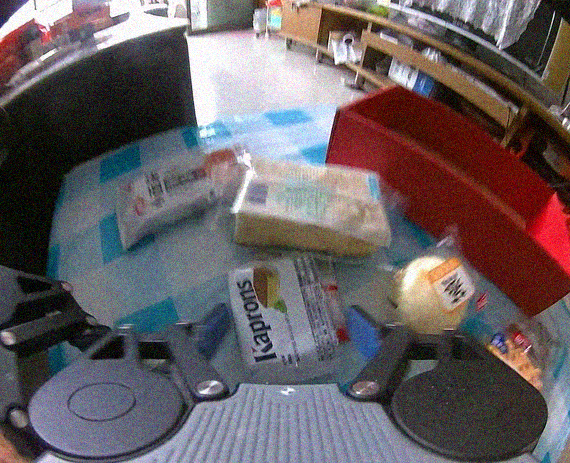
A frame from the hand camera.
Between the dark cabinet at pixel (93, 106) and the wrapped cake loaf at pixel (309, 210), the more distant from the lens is the dark cabinet.
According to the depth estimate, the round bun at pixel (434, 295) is fifteen centimetres from the camera.
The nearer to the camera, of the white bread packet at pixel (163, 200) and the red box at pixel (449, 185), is the red box.
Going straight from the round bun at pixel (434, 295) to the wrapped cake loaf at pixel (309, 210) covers ten centimetres.
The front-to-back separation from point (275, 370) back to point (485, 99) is thirty-nine centimetres.
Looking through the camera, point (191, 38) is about one hundred seventy-five centimetres away.
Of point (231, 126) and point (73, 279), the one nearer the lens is point (73, 279).
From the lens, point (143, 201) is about twenty-one centimetres away.
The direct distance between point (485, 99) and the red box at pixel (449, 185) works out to seventy-one centimetres.
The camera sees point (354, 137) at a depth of twenty-one centimetres.
